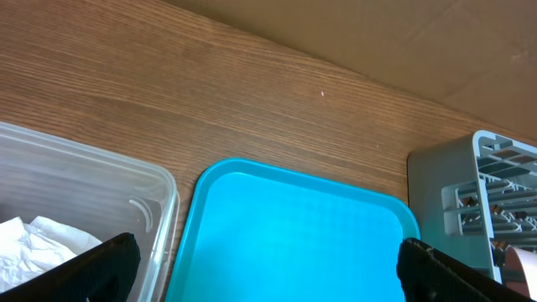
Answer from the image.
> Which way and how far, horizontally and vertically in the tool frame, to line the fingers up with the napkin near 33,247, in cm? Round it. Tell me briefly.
It's 18 cm left and 8 cm down.
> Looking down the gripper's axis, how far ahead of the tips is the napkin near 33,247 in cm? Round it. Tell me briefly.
That'd be 8 cm.
